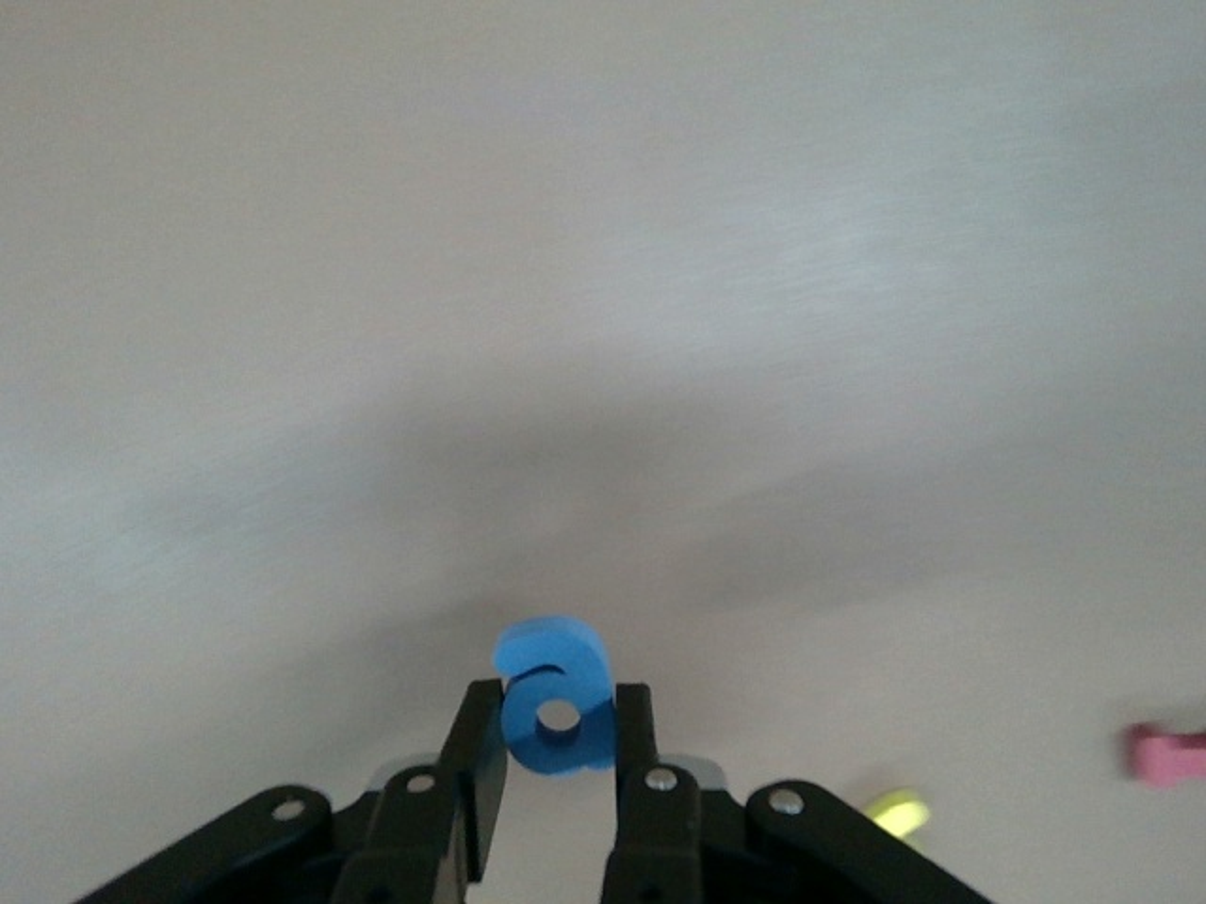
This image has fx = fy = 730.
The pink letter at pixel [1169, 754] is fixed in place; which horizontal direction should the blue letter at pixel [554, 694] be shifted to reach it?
right

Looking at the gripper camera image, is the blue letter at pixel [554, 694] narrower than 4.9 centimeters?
yes

